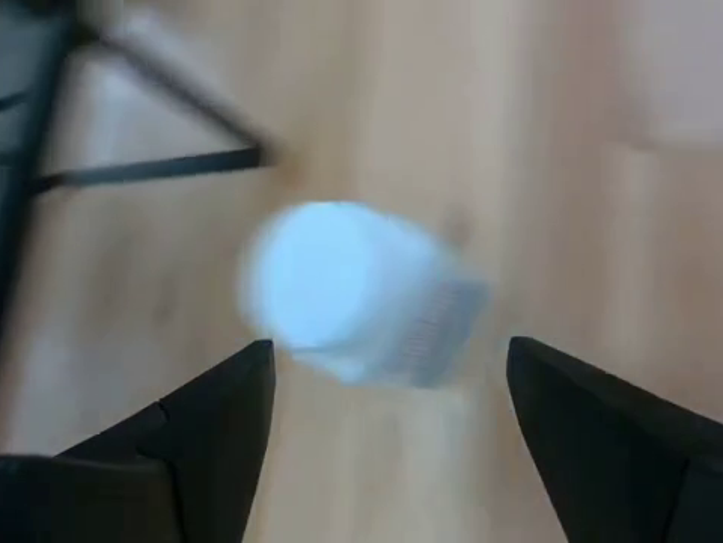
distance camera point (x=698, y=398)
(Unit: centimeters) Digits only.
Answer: 15.2
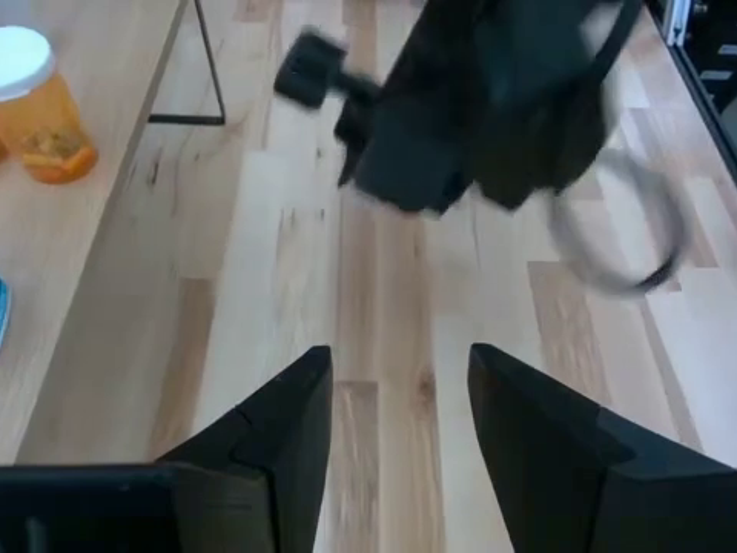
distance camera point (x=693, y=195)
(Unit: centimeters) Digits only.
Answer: 49.8
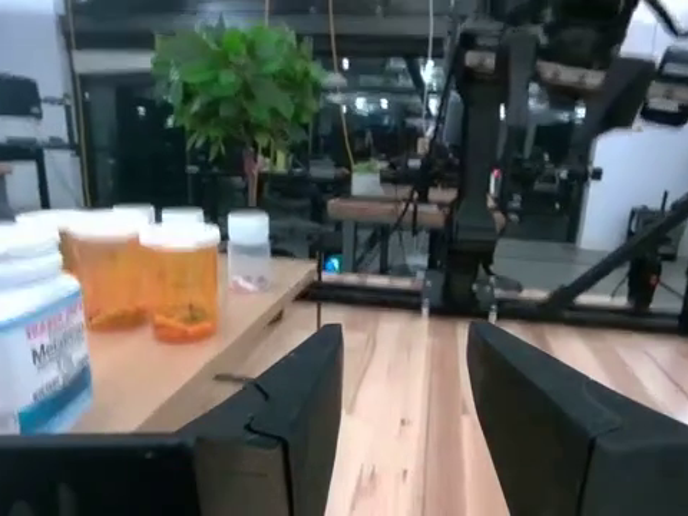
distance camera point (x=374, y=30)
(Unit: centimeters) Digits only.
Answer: 372.5
